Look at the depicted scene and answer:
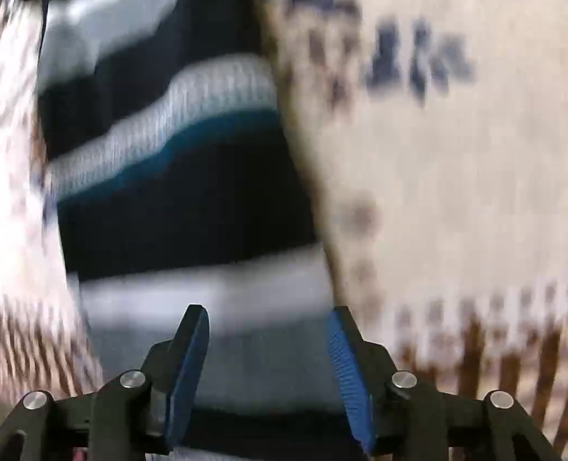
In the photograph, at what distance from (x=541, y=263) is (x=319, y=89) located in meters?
0.200

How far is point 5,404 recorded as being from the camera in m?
0.478

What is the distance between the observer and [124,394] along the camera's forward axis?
0.228 ft

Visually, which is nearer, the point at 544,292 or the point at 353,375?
the point at 353,375

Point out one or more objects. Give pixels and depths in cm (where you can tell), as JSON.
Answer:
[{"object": "patterned cloth", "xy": [516, 129], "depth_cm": 18.2}, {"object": "striped garment", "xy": [170, 162]}]

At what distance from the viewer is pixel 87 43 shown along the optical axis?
24.0 centimetres

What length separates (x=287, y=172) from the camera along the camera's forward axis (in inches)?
8.22

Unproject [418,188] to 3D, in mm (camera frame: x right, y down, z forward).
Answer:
(89, -28, 211)

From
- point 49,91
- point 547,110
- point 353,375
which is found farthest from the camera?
point 49,91

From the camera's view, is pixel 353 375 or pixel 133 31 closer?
pixel 353 375

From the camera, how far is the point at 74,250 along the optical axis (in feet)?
0.837

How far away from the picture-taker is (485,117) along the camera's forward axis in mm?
189

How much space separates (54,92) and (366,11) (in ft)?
0.926

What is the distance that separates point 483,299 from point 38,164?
0.463 metres

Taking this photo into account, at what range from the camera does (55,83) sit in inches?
9.73

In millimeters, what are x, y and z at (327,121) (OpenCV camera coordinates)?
(30, -75, 225)

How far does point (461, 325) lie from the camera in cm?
21.0

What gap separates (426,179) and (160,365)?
0.629 ft
